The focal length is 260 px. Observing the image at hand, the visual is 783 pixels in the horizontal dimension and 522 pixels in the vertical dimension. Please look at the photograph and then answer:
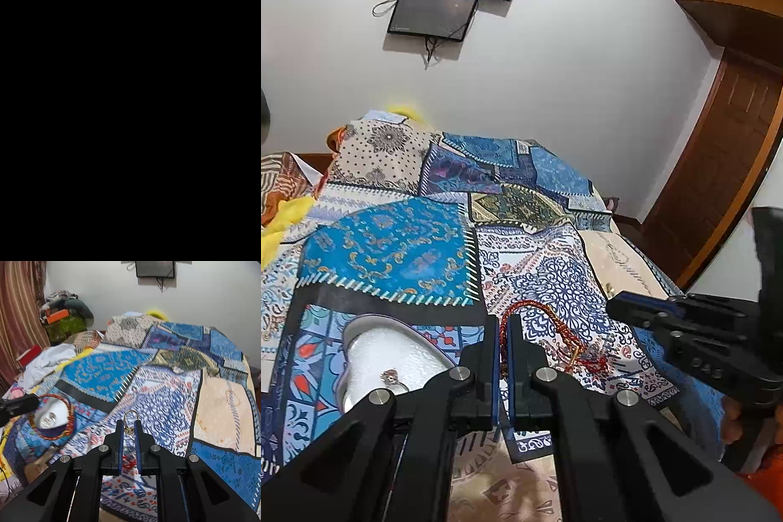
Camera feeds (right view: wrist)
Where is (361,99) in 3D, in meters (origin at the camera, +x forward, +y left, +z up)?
(1.005, 0.855, 0.885)

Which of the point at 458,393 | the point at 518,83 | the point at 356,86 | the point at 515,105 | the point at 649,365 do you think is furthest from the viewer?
the point at 515,105

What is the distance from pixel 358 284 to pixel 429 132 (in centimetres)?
56.8

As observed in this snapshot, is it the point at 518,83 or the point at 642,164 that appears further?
the point at 642,164

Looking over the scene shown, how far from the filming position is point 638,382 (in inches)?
8.47

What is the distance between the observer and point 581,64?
122.7cm

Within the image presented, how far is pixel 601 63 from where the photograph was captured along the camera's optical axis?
1.24 meters

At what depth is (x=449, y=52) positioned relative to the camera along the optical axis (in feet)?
3.28

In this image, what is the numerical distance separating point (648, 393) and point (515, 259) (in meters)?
0.24

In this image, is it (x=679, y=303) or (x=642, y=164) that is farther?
(x=642, y=164)

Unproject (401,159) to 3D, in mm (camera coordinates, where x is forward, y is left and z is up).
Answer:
(525, 276, 237)

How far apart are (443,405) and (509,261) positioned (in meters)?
0.30

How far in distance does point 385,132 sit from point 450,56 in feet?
3.01

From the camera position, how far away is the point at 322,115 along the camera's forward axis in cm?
95.6

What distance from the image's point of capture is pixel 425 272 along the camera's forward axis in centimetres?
29.5

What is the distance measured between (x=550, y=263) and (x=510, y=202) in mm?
245

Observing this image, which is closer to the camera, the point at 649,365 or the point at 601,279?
the point at 649,365

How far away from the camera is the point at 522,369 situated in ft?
0.28

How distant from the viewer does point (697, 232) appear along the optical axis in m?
1.67

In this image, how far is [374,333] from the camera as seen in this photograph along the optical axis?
0.20 meters

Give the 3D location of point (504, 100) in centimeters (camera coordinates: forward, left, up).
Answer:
(129.8, 9.0, 92.4)

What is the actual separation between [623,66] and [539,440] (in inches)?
75.73

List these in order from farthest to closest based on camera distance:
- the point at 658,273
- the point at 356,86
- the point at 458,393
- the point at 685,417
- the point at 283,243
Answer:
the point at 356,86 > the point at 658,273 > the point at 283,243 > the point at 685,417 > the point at 458,393
